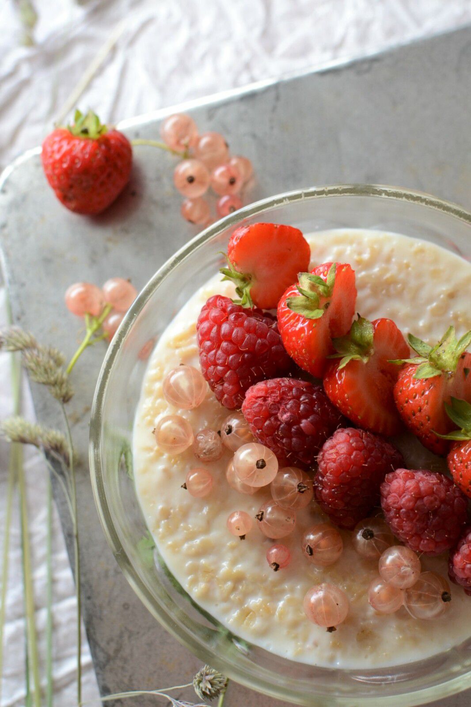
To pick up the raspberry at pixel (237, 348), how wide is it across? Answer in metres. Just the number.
0.02

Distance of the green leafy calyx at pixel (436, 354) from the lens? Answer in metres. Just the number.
0.22

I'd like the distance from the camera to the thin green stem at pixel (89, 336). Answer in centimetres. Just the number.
29

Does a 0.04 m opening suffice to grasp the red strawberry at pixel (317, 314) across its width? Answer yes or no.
yes

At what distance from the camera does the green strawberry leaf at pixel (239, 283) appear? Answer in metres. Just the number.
0.25

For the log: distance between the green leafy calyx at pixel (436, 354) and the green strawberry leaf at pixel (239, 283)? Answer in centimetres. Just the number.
5

